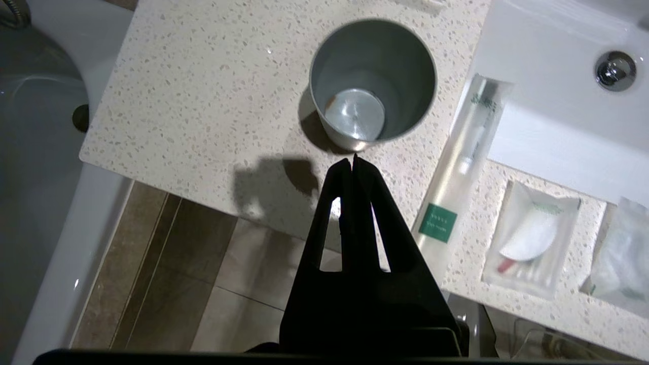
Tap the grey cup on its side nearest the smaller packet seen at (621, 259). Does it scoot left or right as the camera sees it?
left
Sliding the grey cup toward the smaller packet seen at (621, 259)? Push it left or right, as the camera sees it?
right
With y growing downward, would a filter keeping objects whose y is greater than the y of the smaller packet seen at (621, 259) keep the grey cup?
no
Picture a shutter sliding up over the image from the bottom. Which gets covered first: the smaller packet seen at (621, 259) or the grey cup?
the smaller packet
